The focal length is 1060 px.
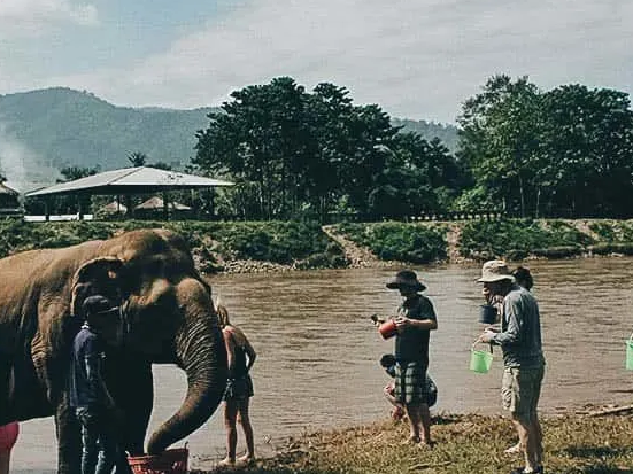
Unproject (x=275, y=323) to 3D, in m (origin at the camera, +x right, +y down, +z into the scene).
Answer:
(-1.25, 2.58, 31.70)

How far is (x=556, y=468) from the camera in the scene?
1003 cm

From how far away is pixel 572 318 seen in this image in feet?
102

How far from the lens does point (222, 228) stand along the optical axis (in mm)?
63076

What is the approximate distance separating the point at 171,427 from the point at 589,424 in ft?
17.4

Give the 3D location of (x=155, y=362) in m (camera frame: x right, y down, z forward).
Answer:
(-1.64, 1.27, 10.68)

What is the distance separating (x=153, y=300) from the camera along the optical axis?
34.6 feet

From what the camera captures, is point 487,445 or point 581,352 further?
point 581,352

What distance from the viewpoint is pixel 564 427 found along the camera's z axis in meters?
12.5

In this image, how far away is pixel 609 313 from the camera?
32361 mm

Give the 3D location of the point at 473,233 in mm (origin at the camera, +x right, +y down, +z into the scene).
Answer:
(10147, -207, 69868)

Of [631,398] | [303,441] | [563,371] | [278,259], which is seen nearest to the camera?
[303,441]

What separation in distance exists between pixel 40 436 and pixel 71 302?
4.94 metres

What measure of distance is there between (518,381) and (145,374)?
3.73 m

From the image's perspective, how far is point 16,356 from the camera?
429 inches

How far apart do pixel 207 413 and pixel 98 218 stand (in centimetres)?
6515

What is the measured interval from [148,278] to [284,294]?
32.7m

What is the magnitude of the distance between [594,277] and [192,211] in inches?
1394

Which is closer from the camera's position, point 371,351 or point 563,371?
point 563,371

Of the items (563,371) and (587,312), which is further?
(587,312)

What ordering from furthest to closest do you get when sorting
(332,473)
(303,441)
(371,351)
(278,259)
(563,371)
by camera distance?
(278,259)
(371,351)
(563,371)
(303,441)
(332,473)

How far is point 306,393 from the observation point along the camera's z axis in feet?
60.3

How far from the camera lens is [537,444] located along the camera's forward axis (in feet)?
31.9
